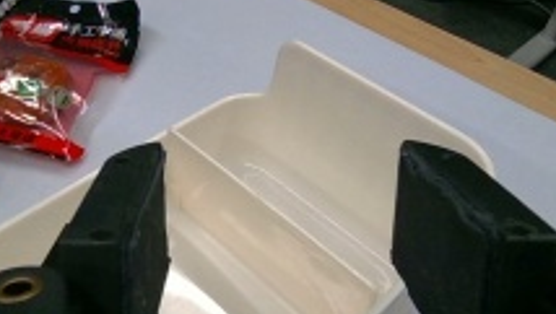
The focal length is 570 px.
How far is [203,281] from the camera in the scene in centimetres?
27.9

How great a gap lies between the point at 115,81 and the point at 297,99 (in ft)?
0.505

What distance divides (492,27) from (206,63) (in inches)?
60.60

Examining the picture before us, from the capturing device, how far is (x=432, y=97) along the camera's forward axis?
40.5 cm

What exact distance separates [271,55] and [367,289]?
24.4cm

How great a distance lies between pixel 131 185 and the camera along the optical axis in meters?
0.085

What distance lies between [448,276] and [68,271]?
5.3 centimetres

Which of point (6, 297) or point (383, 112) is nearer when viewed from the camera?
point (6, 297)

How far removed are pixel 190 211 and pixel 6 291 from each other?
23.4cm

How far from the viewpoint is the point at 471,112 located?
1.301 ft

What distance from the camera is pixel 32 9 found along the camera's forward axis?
41.5cm

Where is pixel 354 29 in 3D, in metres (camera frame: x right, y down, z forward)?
(0.061, -0.103, 0.459)

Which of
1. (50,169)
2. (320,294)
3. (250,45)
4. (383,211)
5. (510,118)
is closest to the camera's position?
(320,294)

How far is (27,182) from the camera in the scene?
317 millimetres

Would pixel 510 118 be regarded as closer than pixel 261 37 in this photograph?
Yes

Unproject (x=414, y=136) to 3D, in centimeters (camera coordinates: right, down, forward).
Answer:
(6.0, -0.9, 25.7)

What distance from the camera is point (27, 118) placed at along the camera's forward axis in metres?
0.332

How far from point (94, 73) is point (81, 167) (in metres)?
0.085

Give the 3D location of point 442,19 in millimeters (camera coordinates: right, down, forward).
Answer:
(496, -418, 1746)

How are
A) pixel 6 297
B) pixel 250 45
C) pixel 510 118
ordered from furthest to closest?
pixel 250 45 → pixel 510 118 → pixel 6 297

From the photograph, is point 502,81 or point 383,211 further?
point 502,81

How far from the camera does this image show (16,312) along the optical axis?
0.200 ft

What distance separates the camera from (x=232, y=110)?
307 mm
